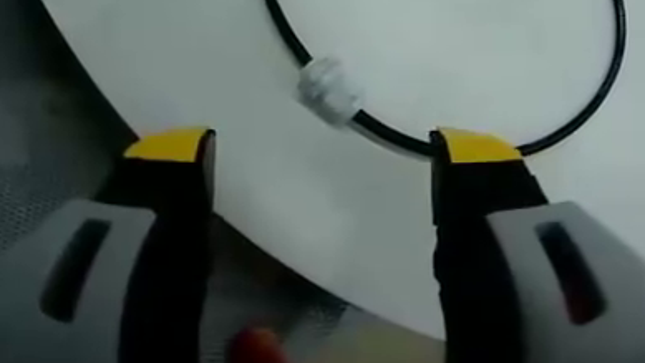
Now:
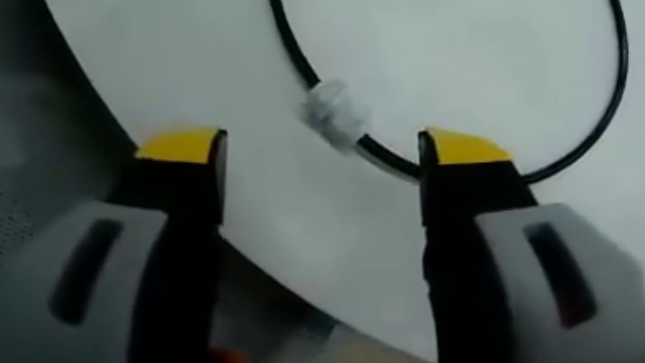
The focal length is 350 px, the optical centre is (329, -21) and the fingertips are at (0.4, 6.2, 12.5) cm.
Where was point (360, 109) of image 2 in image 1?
[354, 85]
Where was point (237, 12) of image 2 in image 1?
out of view
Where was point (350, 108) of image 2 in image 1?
[343, 85]
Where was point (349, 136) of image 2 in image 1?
[343, 113]
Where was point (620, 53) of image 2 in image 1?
[618, 22]
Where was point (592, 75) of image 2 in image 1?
[588, 45]
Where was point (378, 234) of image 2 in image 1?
[378, 211]
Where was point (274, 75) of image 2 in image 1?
[265, 58]
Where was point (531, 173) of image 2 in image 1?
[527, 144]
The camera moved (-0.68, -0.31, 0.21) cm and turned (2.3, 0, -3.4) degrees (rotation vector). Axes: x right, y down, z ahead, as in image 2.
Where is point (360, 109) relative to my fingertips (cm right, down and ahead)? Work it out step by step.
Match in image 1: (354, 85)
Lens distortion: too large to triangulate
Depth ~ 16.0 cm
Right of the camera ~ 1.5 cm
Down from the camera ~ 6.3 cm
From the fingertips = (right, down, depth) - fingertips = (1.5, 6.3, 16.0) - (0.4, 6.2, 12.5) = (1.1, 0.1, 3.5) cm
Would closing now pinch that exact spot? no
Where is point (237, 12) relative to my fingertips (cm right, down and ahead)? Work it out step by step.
Match in image 1: out of view, so can't triangulate
Depth ~ 19.6 cm
Right of the camera ~ -5.3 cm
Down from the camera ~ 1.9 cm
From the fingertips = (right, down, depth) - fingertips = (-5.3, 1.9, 19.6) - (0.4, 6.2, 12.5) = (-5.7, -4.3, 7.1) cm
Would closing now pinch that exact spot? no
